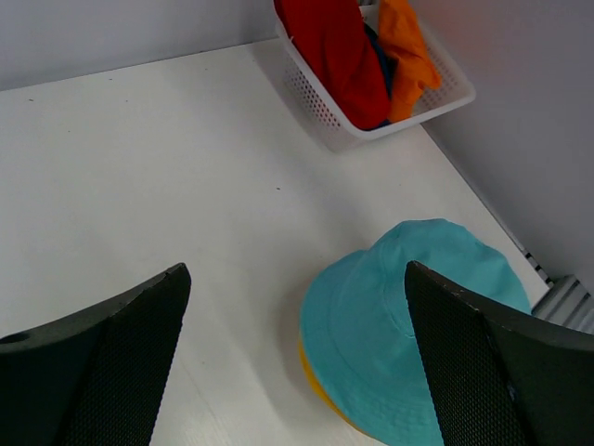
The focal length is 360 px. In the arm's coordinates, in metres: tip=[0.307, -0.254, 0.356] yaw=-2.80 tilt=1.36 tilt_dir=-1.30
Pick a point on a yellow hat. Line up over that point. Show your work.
Yellow hat: at (312, 377)
Where the gripper would land: (214, 362)
Offset right in the image ≈ 0.099 m
Offset up in the image ≈ -0.021 m
Image right, in the arm's axes = (cos(yaw), sin(yaw)) = (cos(-2.80), sin(-2.80)) = (-0.942, -0.335)
Image up, in the arm's axes = (-sin(yaw), cos(yaw)) = (0.335, -0.942)
Move = offset right × image right + offset up × image up = 0.099 × (-0.942, -0.335) + (-0.021) × (0.335, -0.942) = (-0.100, -0.013) m
Goal = tip + move = (0.307, -0.254) + (-0.100, -0.013) = (0.207, -0.267) m
Distance to move = √((-0.100)² + (-0.013)²) = 0.101 m
Lined up to begin with (within 0.02 m)? 0.101 ≥ 0.02, so no
